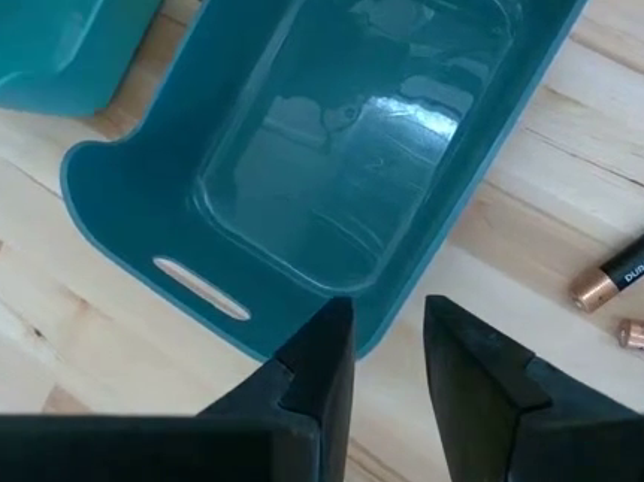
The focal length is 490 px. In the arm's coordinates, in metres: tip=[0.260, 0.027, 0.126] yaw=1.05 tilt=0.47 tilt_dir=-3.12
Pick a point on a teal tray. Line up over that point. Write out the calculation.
Teal tray: pixel (281, 190)
Where the gripper would land: (411, 298)
Gap right in the picture ≈ -0.074 m
Gap up in the picture ≈ 0.048 m
Picture right, in the arm's axes = (cos(yaw), sin(yaw)) = (cos(1.05), sin(1.05)) = (0.498, 0.867)
Picture up, in the arm's axes = (-sin(yaw), cos(yaw)) = (-0.867, 0.498)
Move = gap right * picture right + gap up * picture up = -0.074 * (0.498, 0.867) + 0.048 * (-0.867, 0.498) = (-0.078, -0.040) m
Target = tip + move = (0.260, 0.027) + (-0.078, -0.040) = (0.182, -0.013) m
Distance to move = sqrt((-0.078)^2 + (-0.040)^2) = 0.088 m
Lined up already (within 0.02 m)? 0.088 >= 0.02, so no
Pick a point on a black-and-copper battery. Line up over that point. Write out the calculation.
Black-and-copper battery: pixel (604, 282)
Where the gripper would land: (411, 298)
Gap right in the picture ≈ 0.077 m
Gap up in the picture ≈ 0.003 m
Picture right, in the arm's axes = (cos(yaw), sin(yaw)) = (cos(1.05), sin(1.05)) = (0.498, 0.867)
Picture up, in the arm's axes = (-sin(yaw), cos(yaw)) = (-0.867, 0.498)
Move = gap right * picture right + gap up * picture up = 0.077 * (0.498, 0.867) + 0.003 * (-0.867, 0.498) = (0.036, 0.068) m
Target = tip + move = (0.260, 0.027) + (0.036, 0.068) = (0.296, 0.095) m
Distance to move = sqrt(0.036^2 + 0.068^2) = 0.077 m
Lined up already (within 0.02 m)? 0.077 >= 0.02, so no
